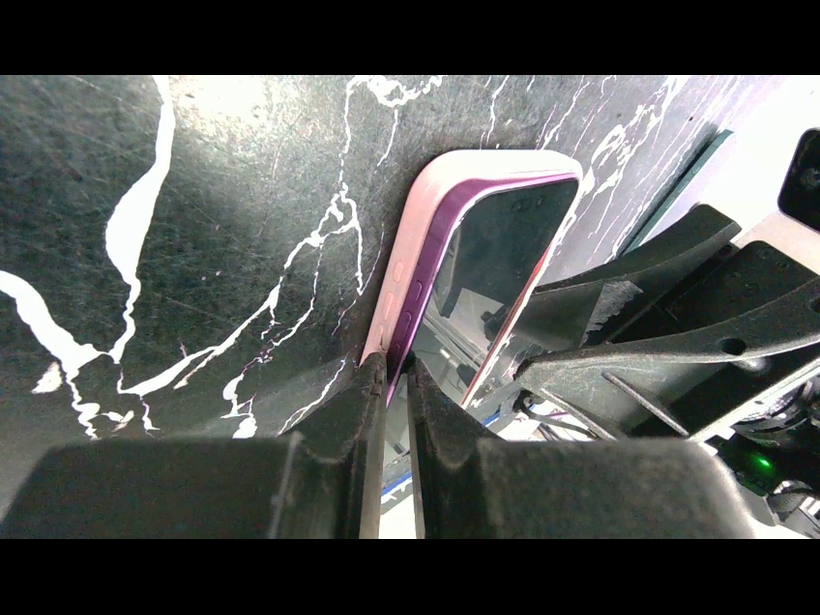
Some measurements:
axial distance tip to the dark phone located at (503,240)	0.7 inches
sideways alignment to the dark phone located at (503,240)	Right 1.3 inches
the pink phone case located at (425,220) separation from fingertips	2.2 inches
